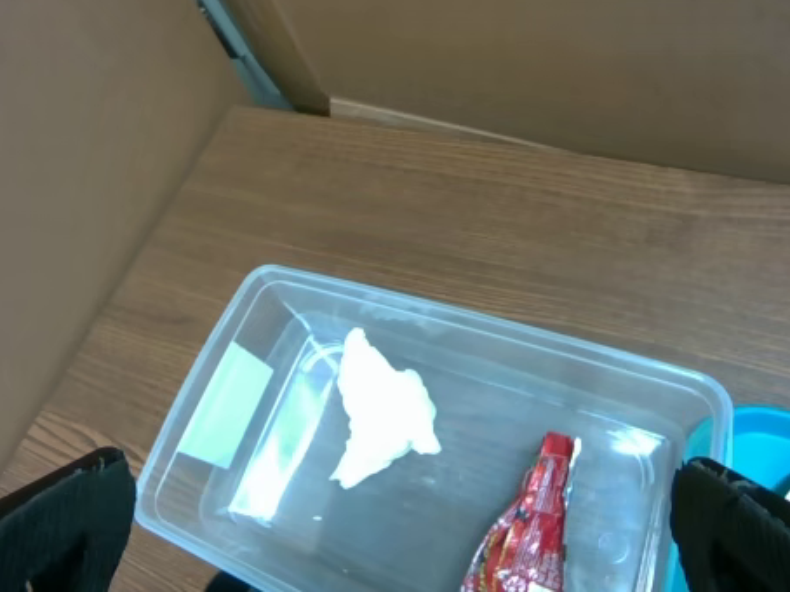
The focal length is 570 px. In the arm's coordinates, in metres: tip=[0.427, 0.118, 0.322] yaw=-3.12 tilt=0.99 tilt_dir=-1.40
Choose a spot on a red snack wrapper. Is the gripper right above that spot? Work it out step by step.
Red snack wrapper: at (517, 565)
Where the gripper would land: (502, 568)
Gap right in the picture ≈ 0.009 m
Gap up in the picture ≈ 0.002 m
Picture right, in the arm's axes = (cos(yaw), sin(yaw)) = (cos(-3.12), sin(-3.12)) = (-1.000, -0.022)
Picture up, in the arm's axes = (-sin(yaw), cos(yaw)) = (0.022, -1.000)
Move = gap right × picture right + gap up × picture up = 0.009 × (-1.000, -0.022) + 0.002 × (0.022, -1.000) = (-0.009, -0.002) m
Goal = tip + move = (0.427, 0.118) + (-0.009, -0.002) = (0.418, 0.116) m
Length of the move = √((-0.009)² + (-0.002)²) = 0.009 m
Lined up (within 0.02 m)? 0.009 < 0.02, so yes
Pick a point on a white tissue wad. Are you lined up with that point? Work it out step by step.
White tissue wad: at (387, 401)
Where the gripper would land: (502, 568)
Gap right in the picture ≈ -0.071 m
Gap up in the picture ≈ 0.104 m
Picture right, in the arm's axes = (cos(yaw), sin(yaw)) = (cos(-3.12), sin(-3.12)) = (-1.000, -0.022)
Picture up, in the arm's axes = (-sin(yaw), cos(yaw)) = (0.022, -1.000)
Move = gap right × picture right + gap up × picture up = -0.071 × (-1.000, -0.022) + 0.104 × (0.022, -1.000) = (0.073, -0.102) m
Goal = tip + move = (0.427, 0.118) + (0.073, -0.102) = (0.500, 0.016) m
Length of the move = √(0.073² + (-0.102)²) = 0.125 m
Lined up (within 0.02 m)? 0.125 ≥ 0.02, so no
